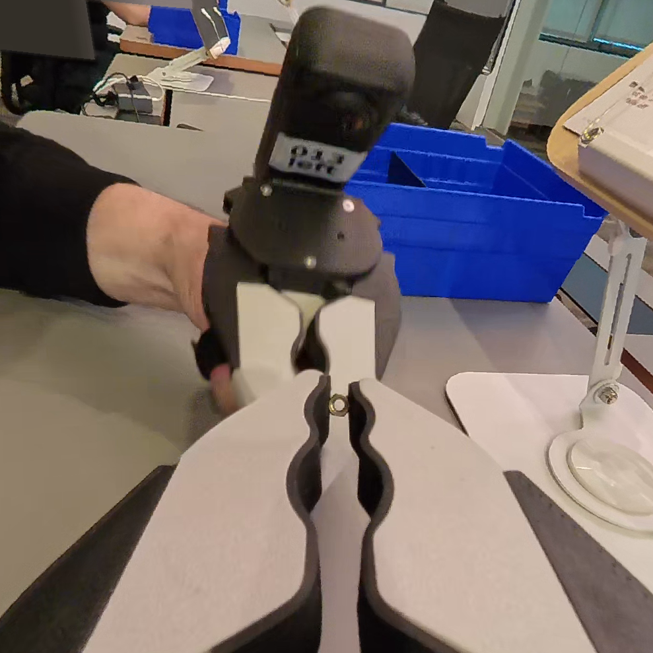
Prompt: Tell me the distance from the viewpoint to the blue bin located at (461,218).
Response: 464 mm.

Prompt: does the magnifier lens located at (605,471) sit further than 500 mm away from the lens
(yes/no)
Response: No

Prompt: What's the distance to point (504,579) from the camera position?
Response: 70 mm, roughly.

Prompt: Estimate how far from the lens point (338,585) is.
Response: Around 238 mm.

